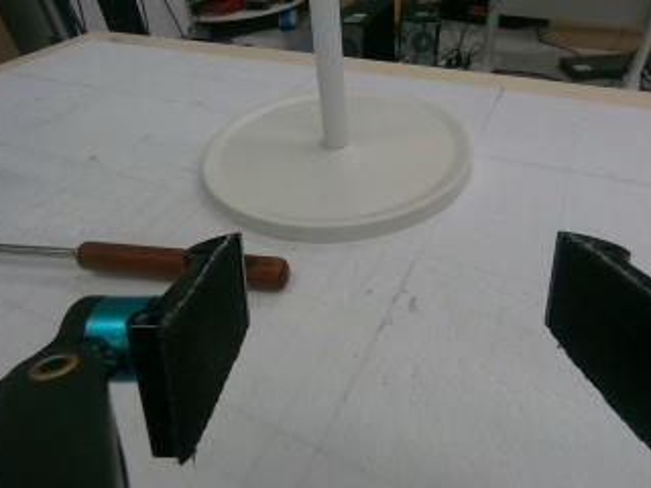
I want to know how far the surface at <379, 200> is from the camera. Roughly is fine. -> 29 centimetres
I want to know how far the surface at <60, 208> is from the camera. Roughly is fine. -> 33 centimetres
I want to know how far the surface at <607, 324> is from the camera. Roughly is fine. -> 8 centimetres
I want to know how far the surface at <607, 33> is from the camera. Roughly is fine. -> 206 centimetres
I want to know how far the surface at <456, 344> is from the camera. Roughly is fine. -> 21 centimetres
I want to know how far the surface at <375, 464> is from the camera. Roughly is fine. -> 18 centimetres
